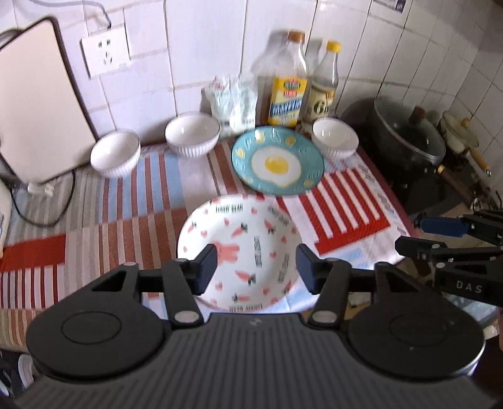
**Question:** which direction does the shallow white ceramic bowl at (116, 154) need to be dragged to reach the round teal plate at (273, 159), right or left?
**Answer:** right

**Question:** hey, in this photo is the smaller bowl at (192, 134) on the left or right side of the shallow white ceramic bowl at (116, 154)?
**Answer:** right

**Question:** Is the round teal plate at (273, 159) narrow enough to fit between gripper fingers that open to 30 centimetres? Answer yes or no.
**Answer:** yes

